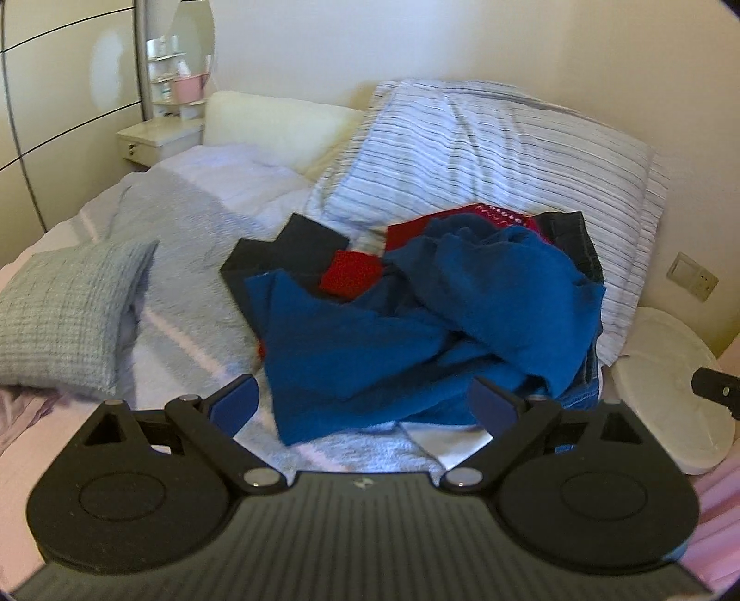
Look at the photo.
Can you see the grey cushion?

yes

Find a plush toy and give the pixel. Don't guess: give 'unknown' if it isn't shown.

unknown

